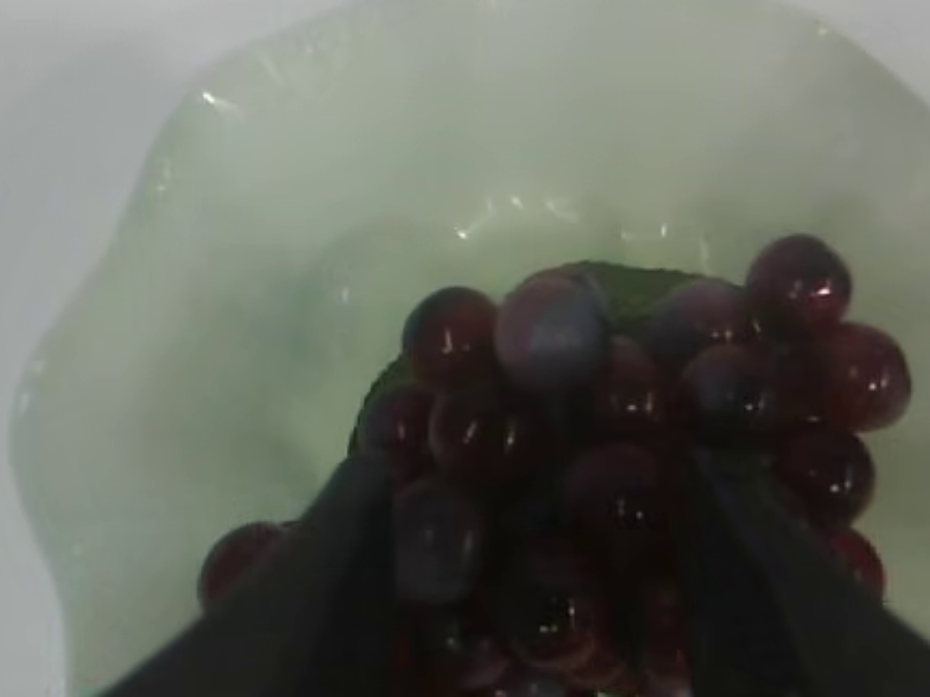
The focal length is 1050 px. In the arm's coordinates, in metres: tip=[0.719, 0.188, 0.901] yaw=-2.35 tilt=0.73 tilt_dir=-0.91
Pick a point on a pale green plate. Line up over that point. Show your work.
Pale green plate: at (496, 121)
Spot straight below the gripper: (507, 563)
Offset right in the image ≈ 0.002 m
Offset up in the image ≈ 0.112 m
Image right, in the arm's axes = (cos(yaw), sin(yaw)) = (cos(-2.35), sin(-2.35)) = (-0.703, -0.711)
Image up, in the arm's axes = (-sin(yaw), cos(yaw)) = (0.711, -0.703)
Move = offset right · image right + offset up · image up = 0.002 · (-0.703, -0.711) + 0.112 · (0.711, -0.703) = (0.078, -0.080) m
New position = tip + move = (0.719, 0.188) + (0.078, -0.080) = (0.797, 0.108) m
Distance to move = √(0.078² + (-0.080)²) = 0.112 m
Lined up already (within 0.02 m)? 0.112 ≥ 0.02, so no
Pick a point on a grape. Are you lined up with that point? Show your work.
Grape: at (440, 528)
Spot straight below the gripper: (507, 563)
Offset right in the image ≈ -0.011 m
Offset up in the image ≈ 0.005 m
Image right, in the arm's axes = (cos(yaw), sin(yaw)) = (cos(-2.35), sin(-2.35)) = (-0.703, -0.711)
Image up, in the arm's axes = (-sin(yaw), cos(yaw)) = (0.711, -0.703)
Move = offset right · image right + offset up · image up = -0.011 · (-0.703, -0.711) + 0.005 · (0.711, -0.703) = (0.011, 0.004) m
New position = tip + move = (0.719, 0.188) + (0.011, 0.004) = (0.730, 0.192) m
Distance to move = √(0.011² + 0.004²) = 0.012 m
Lined up (within 0.02 m)? 0.012 < 0.02, so yes
